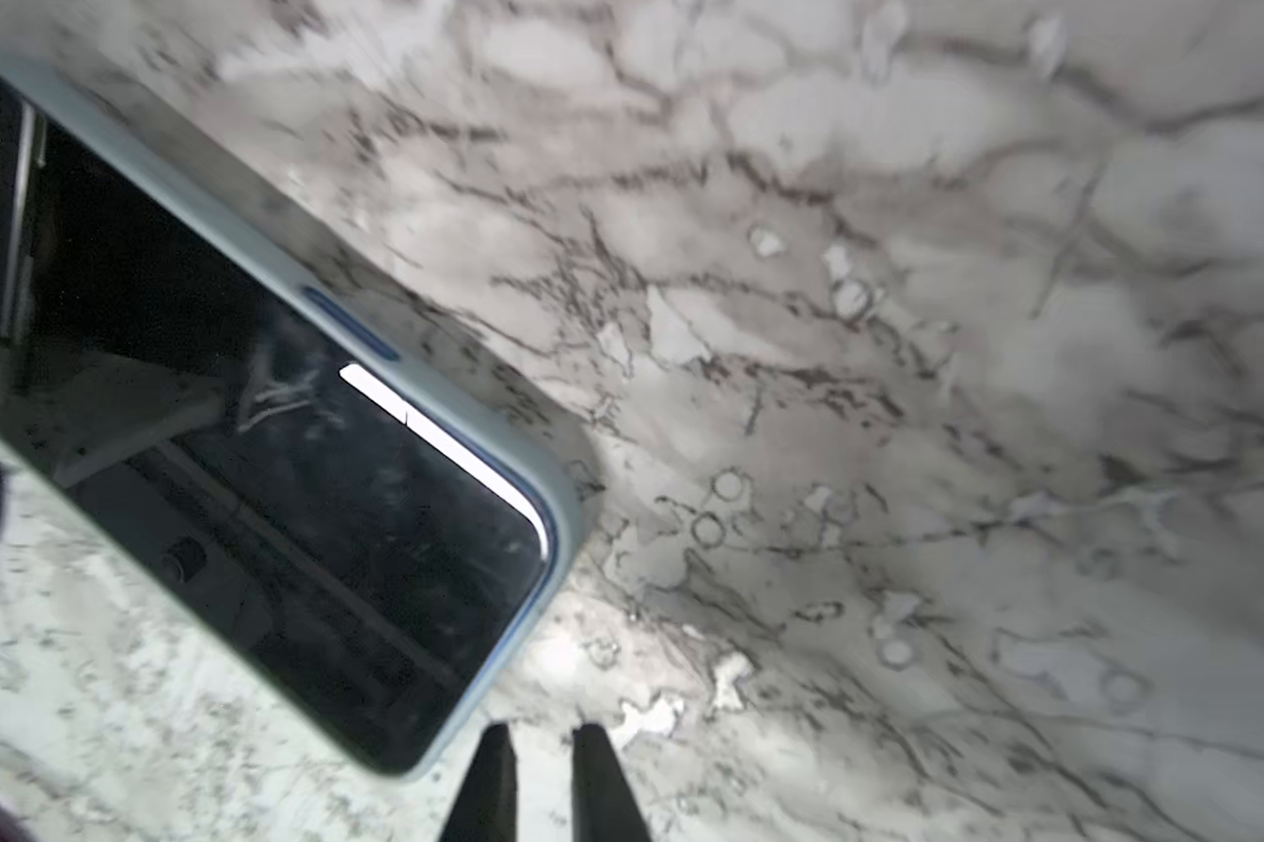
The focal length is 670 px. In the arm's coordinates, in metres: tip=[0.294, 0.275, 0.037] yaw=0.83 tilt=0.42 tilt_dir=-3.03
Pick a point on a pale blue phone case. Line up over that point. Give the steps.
Pale blue phone case: at (556, 513)
Spot straight below the gripper: (589, 653)
Gap right in the image ≈ -0.004 m
Gap up in the image ≈ 0.028 m
Image right, in the arm's axes = (cos(yaw), sin(yaw)) = (cos(0.83), sin(0.83)) = (0.675, 0.738)
Image up, in the arm's axes = (-sin(yaw), cos(yaw)) = (-0.738, 0.675)
Move = gap right · image right + gap up · image up = -0.004 · (0.675, 0.738) + 0.028 · (-0.738, 0.675) = (-0.023, 0.016) m
New position = tip + move = (0.294, 0.275) + (-0.023, 0.016) = (0.271, 0.291) m
Length of the move = √((-0.023)² + 0.016²) = 0.028 m
Lined up before moving (within 0.02 m)? 0.028 ≥ 0.02, so no
